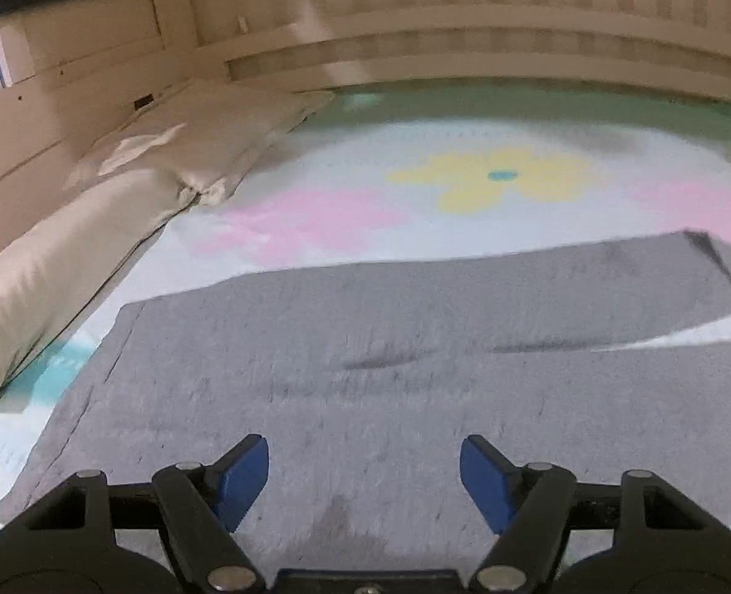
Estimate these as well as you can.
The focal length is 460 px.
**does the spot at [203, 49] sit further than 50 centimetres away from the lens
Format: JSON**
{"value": true}

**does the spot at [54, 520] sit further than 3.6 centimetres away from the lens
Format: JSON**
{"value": true}

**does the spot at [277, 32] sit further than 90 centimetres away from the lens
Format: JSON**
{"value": true}

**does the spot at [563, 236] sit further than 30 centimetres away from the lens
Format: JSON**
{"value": true}

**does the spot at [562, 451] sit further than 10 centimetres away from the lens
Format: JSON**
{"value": true}

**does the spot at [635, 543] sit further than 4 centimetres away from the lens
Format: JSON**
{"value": true}

